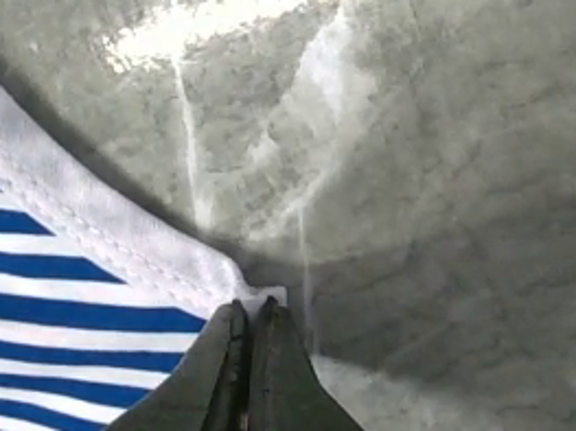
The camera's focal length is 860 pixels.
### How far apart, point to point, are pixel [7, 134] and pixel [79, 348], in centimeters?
Straight line: 4 cm.

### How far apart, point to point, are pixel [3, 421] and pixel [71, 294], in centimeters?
Straight line: 4 cm.

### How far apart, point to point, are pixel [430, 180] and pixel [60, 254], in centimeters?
Straight line: 7 cm.

